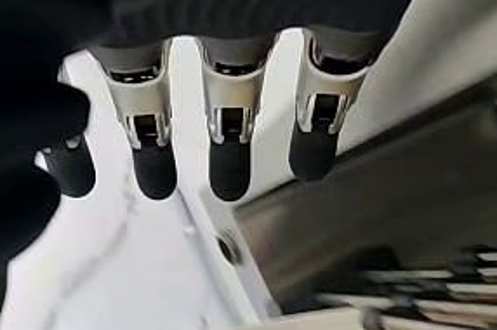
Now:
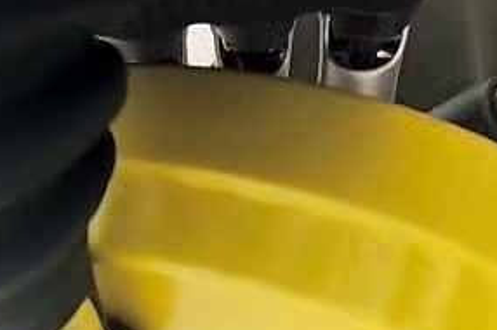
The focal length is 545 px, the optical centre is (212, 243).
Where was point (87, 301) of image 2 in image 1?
on the gripper
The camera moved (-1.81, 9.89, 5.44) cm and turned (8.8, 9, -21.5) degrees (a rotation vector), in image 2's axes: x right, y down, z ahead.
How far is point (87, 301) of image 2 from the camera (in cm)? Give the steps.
In image 1: it moves with the camera, so can't triangulate
Estimated depth ≈ 9.1 cm
